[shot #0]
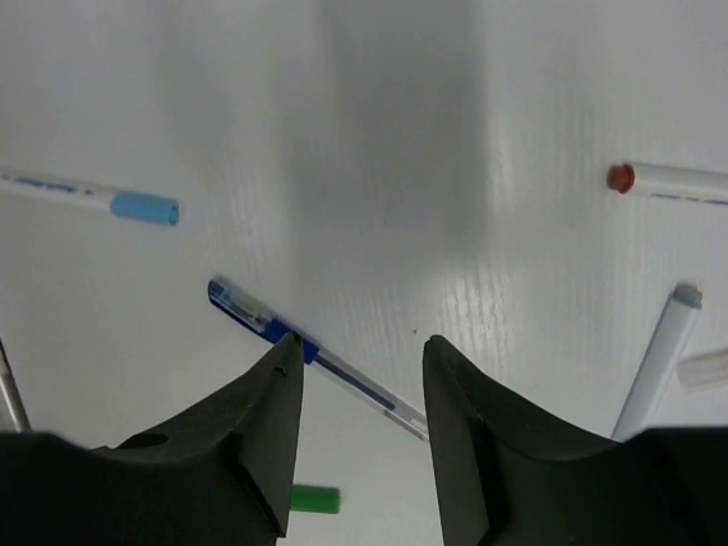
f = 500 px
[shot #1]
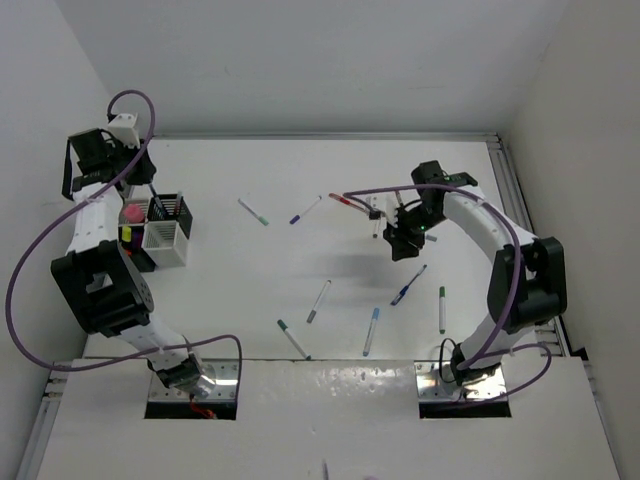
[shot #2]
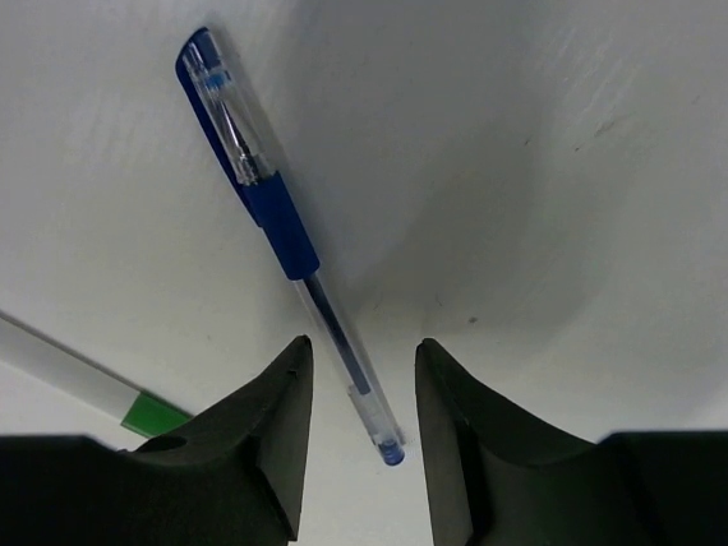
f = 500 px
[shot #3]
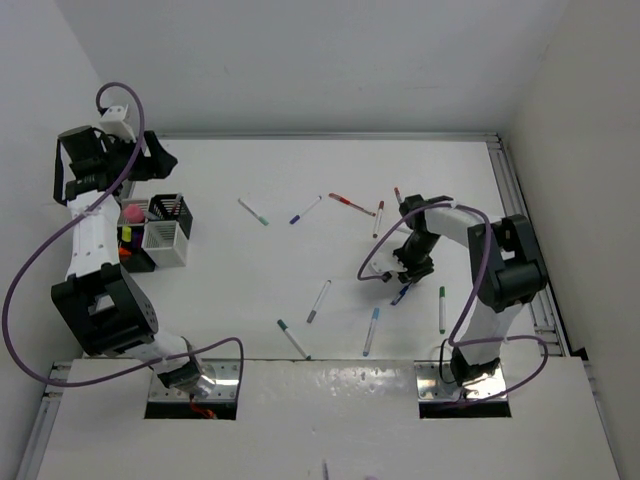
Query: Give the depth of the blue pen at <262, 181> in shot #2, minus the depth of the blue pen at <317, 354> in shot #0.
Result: -0.133 m.
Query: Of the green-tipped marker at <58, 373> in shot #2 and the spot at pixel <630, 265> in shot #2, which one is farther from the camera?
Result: The green-tipped marker at <58, 373> in shot #2.
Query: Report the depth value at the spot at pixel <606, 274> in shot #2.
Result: 0.137 m.
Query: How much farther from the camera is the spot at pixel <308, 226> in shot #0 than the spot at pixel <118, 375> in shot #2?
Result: 0.070 m.
